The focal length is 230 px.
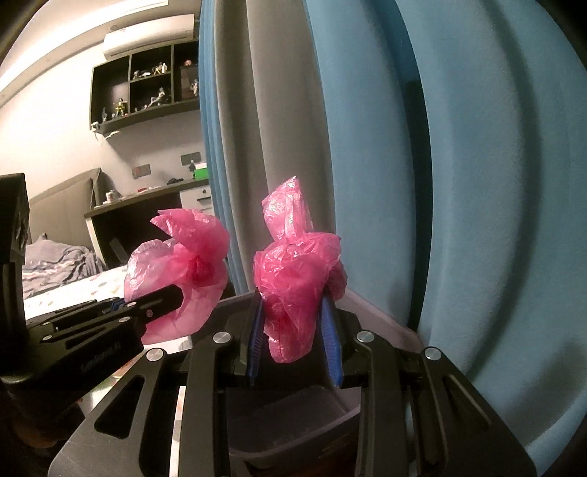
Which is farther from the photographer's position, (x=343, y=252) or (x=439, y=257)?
(x=343, y=252)

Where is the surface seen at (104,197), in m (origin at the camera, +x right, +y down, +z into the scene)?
(-1.558, -0.353, 1.371)

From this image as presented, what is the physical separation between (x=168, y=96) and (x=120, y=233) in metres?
1.135

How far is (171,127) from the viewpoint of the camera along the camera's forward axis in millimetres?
1571

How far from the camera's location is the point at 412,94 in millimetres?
169

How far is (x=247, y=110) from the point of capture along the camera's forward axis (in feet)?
1.275

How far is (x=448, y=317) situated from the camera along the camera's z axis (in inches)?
5.84

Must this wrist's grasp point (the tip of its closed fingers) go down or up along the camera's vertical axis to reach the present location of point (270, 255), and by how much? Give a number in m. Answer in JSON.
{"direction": "up", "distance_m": 0.028}

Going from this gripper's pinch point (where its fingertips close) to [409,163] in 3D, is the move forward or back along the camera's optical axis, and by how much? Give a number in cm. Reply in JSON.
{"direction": "forward", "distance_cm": 6.3}

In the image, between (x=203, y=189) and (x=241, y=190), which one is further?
(x=203, y=189)

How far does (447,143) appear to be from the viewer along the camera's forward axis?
0.119 metres

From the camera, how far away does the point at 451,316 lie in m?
0.145

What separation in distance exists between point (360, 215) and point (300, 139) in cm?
15.3

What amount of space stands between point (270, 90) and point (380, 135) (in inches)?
8.10

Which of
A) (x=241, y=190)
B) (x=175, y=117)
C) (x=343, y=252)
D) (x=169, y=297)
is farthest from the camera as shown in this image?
(x=175, y=117)

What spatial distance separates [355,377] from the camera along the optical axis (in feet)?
0.212

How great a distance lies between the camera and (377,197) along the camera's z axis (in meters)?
0.228

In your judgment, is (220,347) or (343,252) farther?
(343,252)

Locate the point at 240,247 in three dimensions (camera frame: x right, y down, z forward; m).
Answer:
(-0.114, 0.016, 0.493)

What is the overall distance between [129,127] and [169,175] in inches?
23.90

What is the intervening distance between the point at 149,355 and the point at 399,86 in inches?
10.71

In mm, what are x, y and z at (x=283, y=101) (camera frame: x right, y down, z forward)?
(-15, -212, 302)

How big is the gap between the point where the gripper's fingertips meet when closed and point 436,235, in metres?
0.126

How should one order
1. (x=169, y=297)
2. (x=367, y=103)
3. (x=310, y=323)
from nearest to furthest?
(x=310, y=323)
(x=169, y=297)
(x=367, y=103)

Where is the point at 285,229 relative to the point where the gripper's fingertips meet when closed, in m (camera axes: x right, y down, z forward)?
(-0.006, -0.043, 0.013)

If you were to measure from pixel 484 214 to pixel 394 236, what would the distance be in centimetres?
11.7

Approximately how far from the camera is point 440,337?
0.158m
